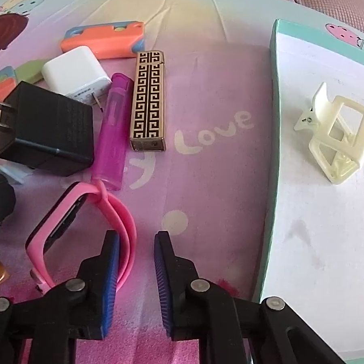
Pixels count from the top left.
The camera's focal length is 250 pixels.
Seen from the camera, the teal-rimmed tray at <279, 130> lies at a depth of 120 mm.
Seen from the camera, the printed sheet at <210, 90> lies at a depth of 169 mm.
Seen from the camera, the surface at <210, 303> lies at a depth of 73 mm.
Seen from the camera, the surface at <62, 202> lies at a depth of 107 mm.
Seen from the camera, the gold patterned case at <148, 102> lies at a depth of 148 mm.
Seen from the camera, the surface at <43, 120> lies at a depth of 108 mm.
